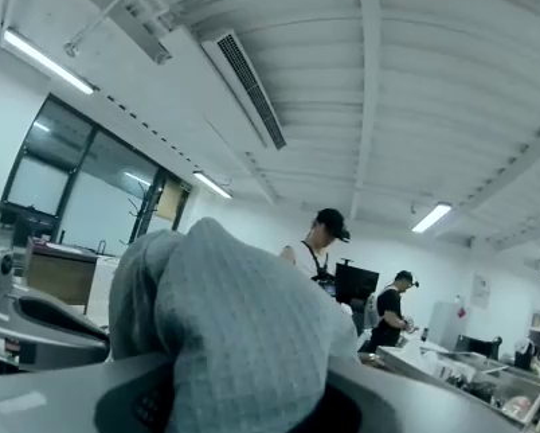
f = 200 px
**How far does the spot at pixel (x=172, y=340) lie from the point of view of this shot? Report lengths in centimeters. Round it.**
approx. 6 cm

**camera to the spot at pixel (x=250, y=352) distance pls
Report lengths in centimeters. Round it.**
approx. 6 cm

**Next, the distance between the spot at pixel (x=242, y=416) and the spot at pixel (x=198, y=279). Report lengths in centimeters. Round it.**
approx. 6 cm

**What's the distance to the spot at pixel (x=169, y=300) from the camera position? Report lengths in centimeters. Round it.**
approx. 6 cm

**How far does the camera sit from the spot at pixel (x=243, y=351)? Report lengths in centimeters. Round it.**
approx. 6 cm

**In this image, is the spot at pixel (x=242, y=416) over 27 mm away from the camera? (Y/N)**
Y

